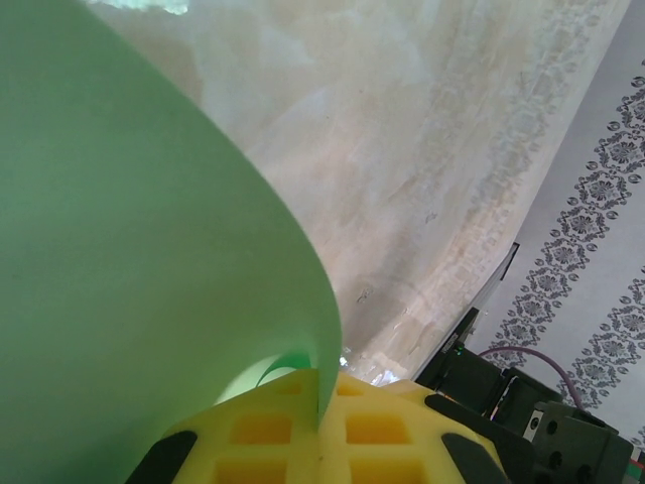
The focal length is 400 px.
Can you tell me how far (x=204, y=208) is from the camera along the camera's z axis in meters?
0.07

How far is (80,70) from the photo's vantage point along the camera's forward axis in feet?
0.15

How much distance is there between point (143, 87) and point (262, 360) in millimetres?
74

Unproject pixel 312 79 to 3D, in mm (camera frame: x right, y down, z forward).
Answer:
(-1, -34, 81)

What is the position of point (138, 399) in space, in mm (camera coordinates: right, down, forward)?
(-33, 29, 73)

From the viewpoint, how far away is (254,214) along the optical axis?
0.262ft

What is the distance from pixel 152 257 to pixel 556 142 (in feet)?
1.71

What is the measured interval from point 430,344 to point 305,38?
35.2 cm

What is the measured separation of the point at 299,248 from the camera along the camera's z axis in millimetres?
100

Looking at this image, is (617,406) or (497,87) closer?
(497,87)

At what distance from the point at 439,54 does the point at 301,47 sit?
0.07 m

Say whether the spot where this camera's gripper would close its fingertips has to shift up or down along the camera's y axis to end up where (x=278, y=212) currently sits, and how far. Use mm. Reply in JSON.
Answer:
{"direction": "up", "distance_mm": 41}

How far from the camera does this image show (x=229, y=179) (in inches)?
2.79

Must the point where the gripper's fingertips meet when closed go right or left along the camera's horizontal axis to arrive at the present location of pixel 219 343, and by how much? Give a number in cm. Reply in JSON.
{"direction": "left", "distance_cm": 2.2}

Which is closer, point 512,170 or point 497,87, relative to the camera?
point 497,87

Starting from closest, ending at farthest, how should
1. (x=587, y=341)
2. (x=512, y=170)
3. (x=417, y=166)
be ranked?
(x=417, y=166)
(x=512, y=170)
(x=587, y=341)

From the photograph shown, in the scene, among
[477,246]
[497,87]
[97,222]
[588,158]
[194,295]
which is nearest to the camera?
[97,222]

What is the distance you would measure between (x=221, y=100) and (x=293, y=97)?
1.8cm

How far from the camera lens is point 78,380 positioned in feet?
0.20

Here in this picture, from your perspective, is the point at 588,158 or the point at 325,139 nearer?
the point at 325,139

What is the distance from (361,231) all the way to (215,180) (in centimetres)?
7.4

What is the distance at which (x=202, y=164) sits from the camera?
0.211ft

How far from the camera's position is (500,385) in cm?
41.2

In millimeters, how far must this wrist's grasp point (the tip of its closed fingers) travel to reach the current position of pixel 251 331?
21

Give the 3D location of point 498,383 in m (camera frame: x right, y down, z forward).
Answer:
(0.193, 0.146, 0.416)

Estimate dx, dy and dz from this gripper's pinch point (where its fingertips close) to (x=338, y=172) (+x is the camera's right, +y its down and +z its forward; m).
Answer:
(0.005, -0.053, 0.011)

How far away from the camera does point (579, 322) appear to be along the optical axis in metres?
0.68
